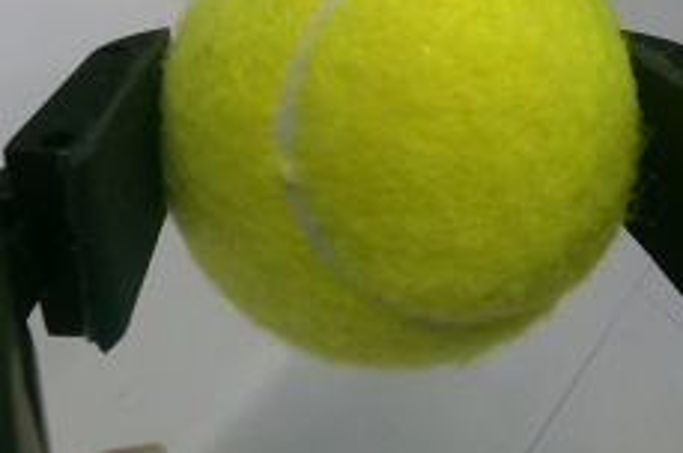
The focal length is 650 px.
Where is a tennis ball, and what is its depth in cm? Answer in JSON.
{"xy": [401, 117], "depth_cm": 7.9}
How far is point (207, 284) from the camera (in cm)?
21.5
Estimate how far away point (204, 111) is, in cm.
8.9
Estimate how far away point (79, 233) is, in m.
0.078
